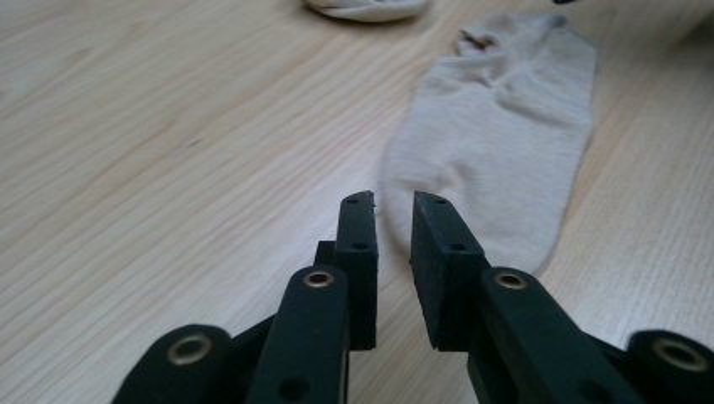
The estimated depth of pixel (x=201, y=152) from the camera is 6.8 in.
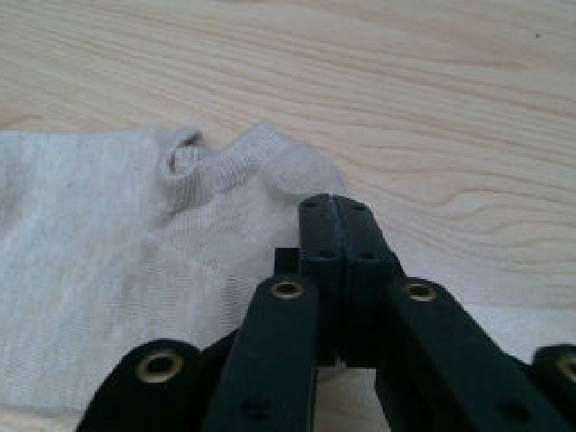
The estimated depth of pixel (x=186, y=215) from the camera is 4.8 in.
